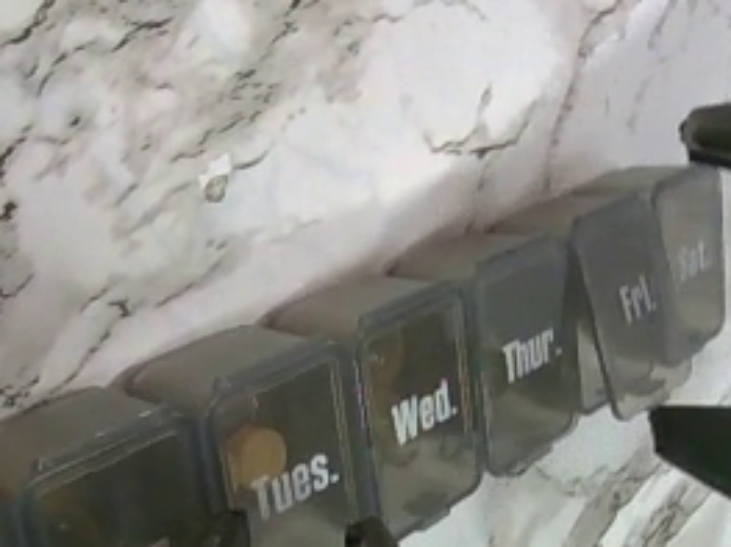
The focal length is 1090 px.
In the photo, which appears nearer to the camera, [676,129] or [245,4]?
[245,4]

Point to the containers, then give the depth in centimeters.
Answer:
(276,462), 15.2 centimeters

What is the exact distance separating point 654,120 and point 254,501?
15.2cm

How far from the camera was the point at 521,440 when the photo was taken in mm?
193

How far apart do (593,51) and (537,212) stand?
41mm

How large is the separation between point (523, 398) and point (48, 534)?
93mm

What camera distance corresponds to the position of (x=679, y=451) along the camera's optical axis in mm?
201

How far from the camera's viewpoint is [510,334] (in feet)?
0.615

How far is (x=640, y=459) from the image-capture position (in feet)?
0.910

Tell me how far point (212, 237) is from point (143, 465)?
45 millimetres

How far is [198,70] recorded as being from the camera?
0.541ft

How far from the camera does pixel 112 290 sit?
158mm

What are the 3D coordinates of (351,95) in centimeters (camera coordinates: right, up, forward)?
(-0.2, 2.9, 18.8)

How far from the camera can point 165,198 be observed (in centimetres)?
16.3

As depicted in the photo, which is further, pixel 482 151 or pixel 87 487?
pixel 482 151

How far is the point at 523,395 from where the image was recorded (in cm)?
19.2

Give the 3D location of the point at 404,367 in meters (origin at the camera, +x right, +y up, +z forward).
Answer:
(0.006, -0.015, 0.170)

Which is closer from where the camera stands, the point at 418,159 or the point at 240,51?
the point at 240,51
